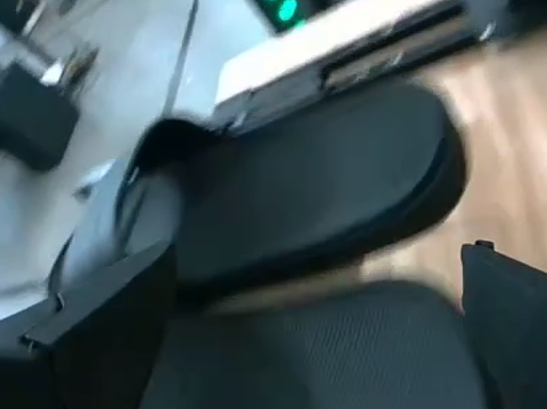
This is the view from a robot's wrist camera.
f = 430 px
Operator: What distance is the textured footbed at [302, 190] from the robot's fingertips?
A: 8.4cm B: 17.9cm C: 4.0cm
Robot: A
